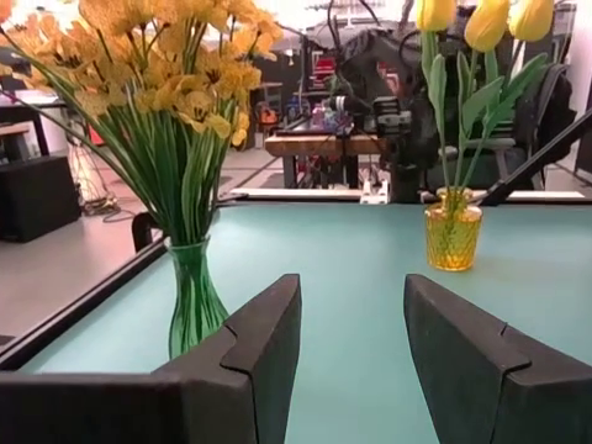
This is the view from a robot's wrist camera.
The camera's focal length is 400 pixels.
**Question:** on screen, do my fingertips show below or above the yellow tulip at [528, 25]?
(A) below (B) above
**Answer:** (A)

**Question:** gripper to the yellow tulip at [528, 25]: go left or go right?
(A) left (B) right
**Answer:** (B)

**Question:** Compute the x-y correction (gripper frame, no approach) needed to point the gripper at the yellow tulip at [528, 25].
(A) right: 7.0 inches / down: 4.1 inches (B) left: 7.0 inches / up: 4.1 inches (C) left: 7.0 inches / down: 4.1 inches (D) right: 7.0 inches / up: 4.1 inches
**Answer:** (D)

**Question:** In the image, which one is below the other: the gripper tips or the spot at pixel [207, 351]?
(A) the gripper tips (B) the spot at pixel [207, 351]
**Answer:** (B)

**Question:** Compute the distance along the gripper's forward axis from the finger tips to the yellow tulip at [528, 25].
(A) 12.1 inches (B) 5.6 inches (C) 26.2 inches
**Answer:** (A)

